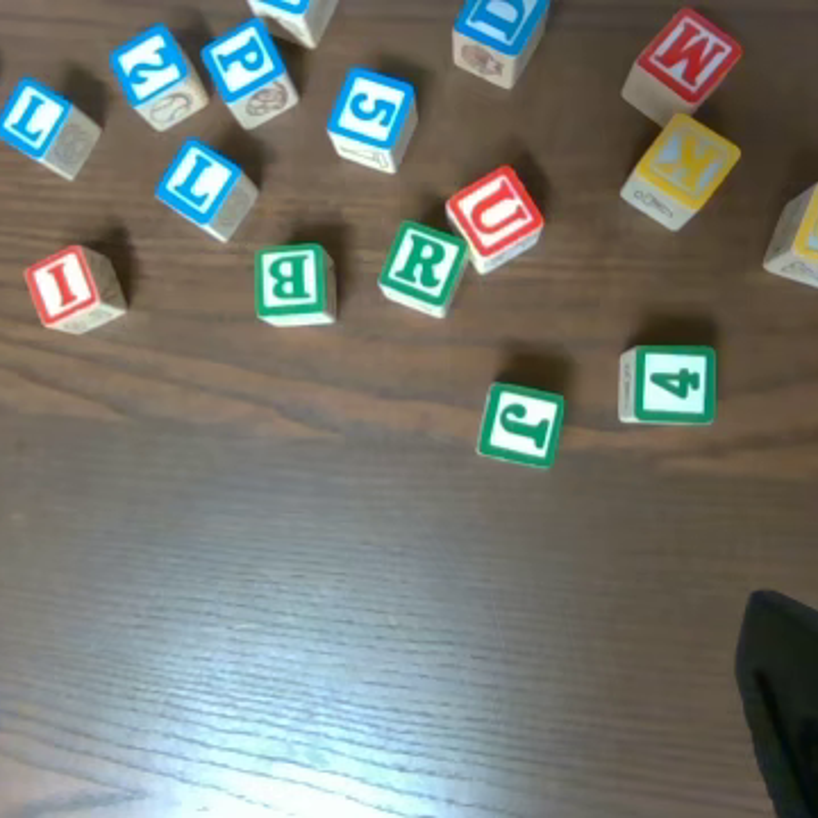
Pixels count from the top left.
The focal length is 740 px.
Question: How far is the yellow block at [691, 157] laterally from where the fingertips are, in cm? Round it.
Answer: right 14 centimeters

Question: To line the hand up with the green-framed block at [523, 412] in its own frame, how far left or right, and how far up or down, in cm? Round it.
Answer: right 7 centimeters / down 6 centimeters

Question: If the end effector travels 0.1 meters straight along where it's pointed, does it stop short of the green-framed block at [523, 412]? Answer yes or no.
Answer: yes

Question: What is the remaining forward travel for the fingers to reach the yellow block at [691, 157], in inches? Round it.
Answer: 9 inches

